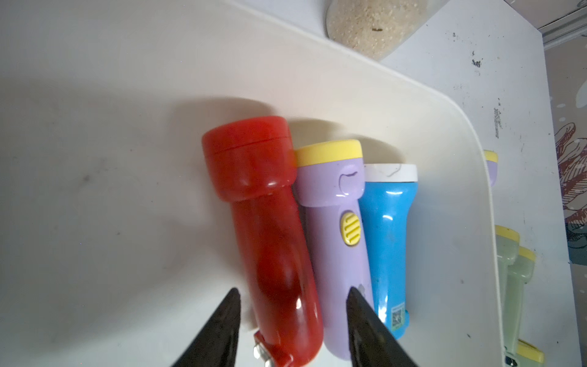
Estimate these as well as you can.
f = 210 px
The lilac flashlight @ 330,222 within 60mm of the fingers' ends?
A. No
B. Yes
B
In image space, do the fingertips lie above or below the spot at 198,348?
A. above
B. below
A
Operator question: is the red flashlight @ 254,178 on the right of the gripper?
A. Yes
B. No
B
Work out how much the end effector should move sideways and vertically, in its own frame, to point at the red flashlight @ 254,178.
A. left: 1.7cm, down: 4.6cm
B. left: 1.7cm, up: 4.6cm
B
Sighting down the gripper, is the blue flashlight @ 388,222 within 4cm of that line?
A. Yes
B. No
B
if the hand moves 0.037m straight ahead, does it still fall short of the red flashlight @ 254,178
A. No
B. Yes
A
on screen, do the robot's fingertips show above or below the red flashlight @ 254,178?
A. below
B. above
A
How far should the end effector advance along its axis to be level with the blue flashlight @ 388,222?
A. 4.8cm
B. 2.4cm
A
